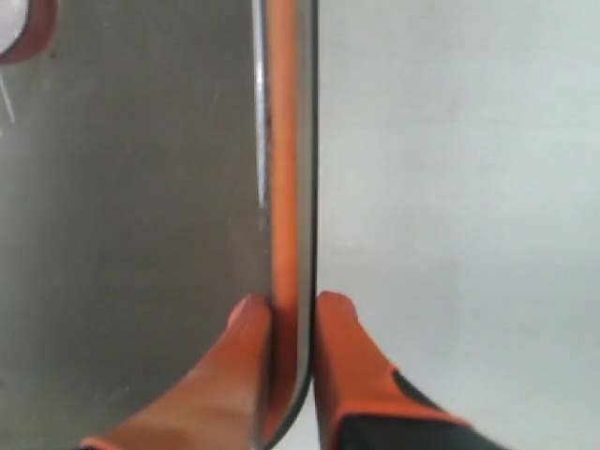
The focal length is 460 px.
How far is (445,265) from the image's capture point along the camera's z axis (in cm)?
18.4

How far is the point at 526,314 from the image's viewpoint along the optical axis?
187mm

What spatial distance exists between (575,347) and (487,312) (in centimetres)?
3.8

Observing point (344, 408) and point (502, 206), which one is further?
point (502, 206)

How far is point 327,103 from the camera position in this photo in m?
0.180

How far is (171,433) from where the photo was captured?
0.061m

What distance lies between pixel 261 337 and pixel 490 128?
5.36 inches

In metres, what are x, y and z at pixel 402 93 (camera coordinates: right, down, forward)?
(0.041, -0.044, 0.181)

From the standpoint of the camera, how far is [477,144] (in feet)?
0.602

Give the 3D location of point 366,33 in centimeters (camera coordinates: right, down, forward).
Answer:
(2.6, -6.7, 17.9)

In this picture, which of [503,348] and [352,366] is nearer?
[352,366]

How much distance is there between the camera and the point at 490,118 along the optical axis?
0.602 feet

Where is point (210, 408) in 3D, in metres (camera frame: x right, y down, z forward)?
(-0.013, 0.030, 0.068)

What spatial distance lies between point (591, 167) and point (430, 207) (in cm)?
6.6

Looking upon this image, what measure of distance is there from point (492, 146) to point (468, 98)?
0.021m

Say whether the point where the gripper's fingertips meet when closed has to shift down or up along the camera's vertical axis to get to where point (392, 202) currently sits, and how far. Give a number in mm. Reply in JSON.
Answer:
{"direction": "up", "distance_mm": 33}

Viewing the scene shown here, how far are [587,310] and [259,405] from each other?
16.0 centimetres

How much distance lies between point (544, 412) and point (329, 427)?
0.460ft

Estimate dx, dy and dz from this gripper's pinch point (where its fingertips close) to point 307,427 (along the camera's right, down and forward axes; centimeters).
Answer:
(0.4, 5.5, 6.2)

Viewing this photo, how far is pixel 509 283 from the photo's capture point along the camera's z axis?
0.610 feet

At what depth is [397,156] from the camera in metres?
0.182

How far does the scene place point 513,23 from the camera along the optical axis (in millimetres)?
181

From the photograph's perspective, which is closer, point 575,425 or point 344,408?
point 344,408

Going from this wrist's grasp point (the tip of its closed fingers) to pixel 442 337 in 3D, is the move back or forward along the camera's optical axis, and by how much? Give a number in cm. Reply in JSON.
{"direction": "forward", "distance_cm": 6.6}

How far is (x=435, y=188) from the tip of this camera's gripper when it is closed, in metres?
0.092
